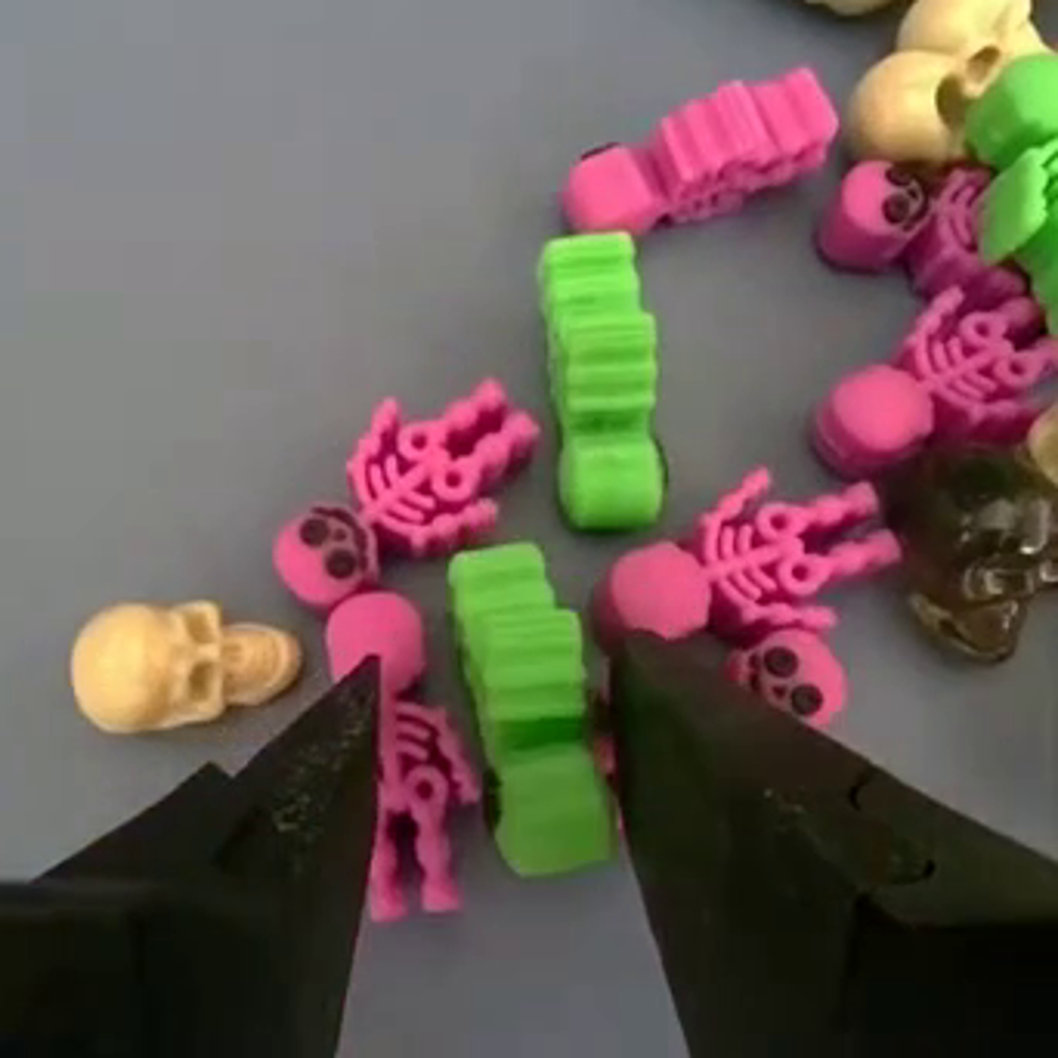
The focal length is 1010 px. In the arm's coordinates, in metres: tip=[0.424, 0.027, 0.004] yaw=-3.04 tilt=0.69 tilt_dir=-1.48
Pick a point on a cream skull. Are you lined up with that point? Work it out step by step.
Cream skull: at (168, 666)
Where the gripper would land if lowered straight down: (473, 686)
Error right in the image ≈ -0.033 m
Error up in the image ≈ 0.001 m
Image right, in the arm's axes = (cos(yaw), sin(yaw)) = (cos(-3.04), sin(-3.04)) = (-0.995, -0.101)
Image up, in the arm's axes = (-sin(yaw), cos(yaw)) = (0.101, -0.995)
Move = error right × image right + error up × image up = -0.033 × (-0.995, -0.101) + 0.001 × (0.101, -0.995) = (0.033, 0.002) m
Goal = tip + move = (0.424, 0.027) + (0.033, 0.002) = (0.457, 0.029) m
Length of the move = √(0.033² + 0.002²) = 0.033 m
Lined up (within 0.02 m)? 0.033 ≥ 0.02, so no
